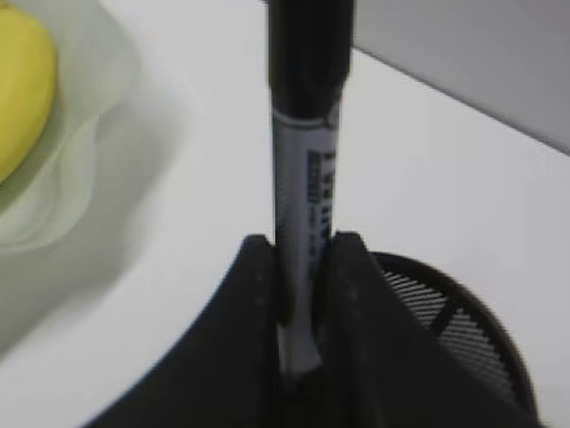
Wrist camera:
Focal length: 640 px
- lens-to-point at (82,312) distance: 27 cm
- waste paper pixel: can't see any waste paper
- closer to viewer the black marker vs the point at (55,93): the black marker
